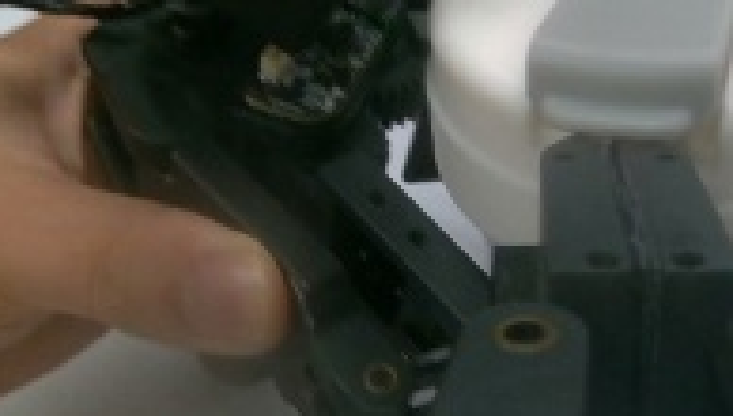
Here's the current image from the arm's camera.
Question: Compute the depth of the spot at pixel x=149, y=312 in camera coordinates.
Answer: About 5.1 inches.

Question: What is the range offset of the spot at pixel x=175, y=69 behind the spot at pixel x=610, y=312?
Answer: About 2.7 inches further away.

Question: Depth estimate for the spot at pixel x=81, y=402, please.
Answer: The depth is 9.5 inches.

Question: In this picture, how far from the camera is the spot at pixel x=156, y=319?
Answer: Depth: 5.1 inches.

Question: Let me know the depth of the spot at pixel x=353, y=168.
Answer: The depth is 5.6 inches.

Question: Estimate the distance that separates the spot at pixel x=610, y=312 and the spot at pixel x=353, y=168.
Answer: About 2.8 inches, straight-line.

Question: the depth at the spot at pixel x=35, y=251?
Answer: About 5.5 inches from the camera.

Question: From the spot at pixel x=35, y=251, how far is the spot at pixel x=149, y=312?
Answer: It's about 0.9 inches.

